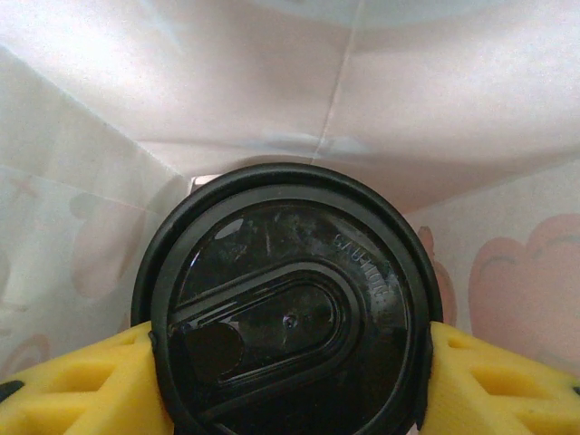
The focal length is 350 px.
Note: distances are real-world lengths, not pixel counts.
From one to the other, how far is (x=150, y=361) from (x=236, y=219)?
38 mm

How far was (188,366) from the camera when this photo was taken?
8.2 cm

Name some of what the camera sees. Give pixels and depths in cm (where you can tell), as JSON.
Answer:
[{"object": "paper bag", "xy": [362, 109]}, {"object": "takeout coffee", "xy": [285, 309], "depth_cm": 8.9}]

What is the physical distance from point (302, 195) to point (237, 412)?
0.055 metres

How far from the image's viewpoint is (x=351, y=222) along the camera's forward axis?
0.309 ft

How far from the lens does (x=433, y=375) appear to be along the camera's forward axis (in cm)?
7.9

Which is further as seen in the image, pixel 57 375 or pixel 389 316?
pixel 389 316

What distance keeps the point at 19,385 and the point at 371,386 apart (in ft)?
0.241

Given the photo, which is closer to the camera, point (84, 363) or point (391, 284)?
point (84, 363)

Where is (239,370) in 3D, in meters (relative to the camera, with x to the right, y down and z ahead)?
(-0.012, 0.037, 0.085)

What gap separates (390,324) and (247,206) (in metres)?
0.047

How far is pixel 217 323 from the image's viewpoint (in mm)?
86

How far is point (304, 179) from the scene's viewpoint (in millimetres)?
95

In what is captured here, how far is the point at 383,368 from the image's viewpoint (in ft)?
0.285

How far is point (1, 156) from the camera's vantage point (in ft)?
0.266

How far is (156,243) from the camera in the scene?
0.093 metres

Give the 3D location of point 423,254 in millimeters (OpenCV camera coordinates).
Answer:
(36, 10, 95)

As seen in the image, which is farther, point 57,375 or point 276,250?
point 276,250
